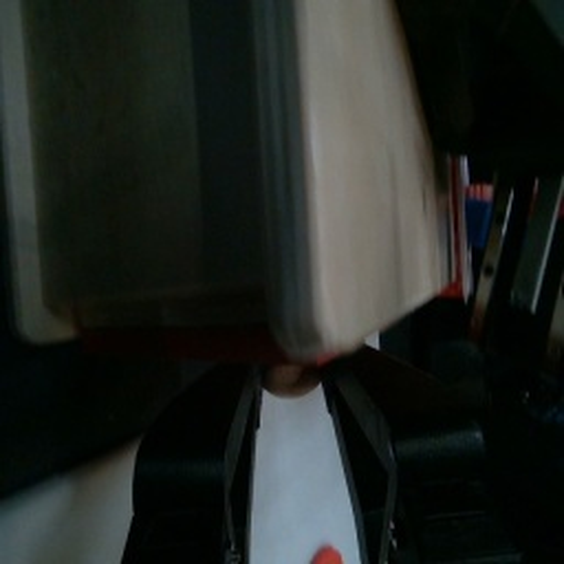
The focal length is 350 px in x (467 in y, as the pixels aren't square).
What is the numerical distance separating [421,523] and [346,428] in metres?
0.049

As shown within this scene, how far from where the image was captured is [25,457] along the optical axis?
0.103 m

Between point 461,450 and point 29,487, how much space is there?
0.393ft

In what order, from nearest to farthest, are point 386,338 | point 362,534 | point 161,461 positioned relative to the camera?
1. point 161,461
2. point 362,534
3. point 386,338

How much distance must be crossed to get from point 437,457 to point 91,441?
109 millimetres

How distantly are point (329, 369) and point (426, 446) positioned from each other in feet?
0.165

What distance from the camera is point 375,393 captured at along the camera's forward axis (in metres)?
0.085

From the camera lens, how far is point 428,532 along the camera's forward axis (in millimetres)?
65

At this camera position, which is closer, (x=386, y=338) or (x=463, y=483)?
(x=463, y=483)

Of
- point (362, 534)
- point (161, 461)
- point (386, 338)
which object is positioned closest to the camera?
point (161, 461)

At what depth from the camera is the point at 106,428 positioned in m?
0.122

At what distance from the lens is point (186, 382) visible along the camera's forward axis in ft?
0.493

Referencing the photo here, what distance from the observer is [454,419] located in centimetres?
7.3

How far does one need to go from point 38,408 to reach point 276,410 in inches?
4.98

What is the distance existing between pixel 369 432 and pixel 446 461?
0.019 metres

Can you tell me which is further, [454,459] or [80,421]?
[80,421]

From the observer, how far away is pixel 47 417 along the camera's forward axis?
10.8 centimetres

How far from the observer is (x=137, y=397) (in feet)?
0.433

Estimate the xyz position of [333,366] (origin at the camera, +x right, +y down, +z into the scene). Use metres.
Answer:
(0.017, 0.021, 0.115)

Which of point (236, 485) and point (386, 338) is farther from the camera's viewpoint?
point (386, 338)

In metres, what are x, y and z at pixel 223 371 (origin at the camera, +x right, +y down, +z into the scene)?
(-0.018, 0.020, 0.105)

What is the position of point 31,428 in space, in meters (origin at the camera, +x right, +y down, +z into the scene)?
(-0.077, 0.033, 0.104)

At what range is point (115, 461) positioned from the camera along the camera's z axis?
0.405 ft
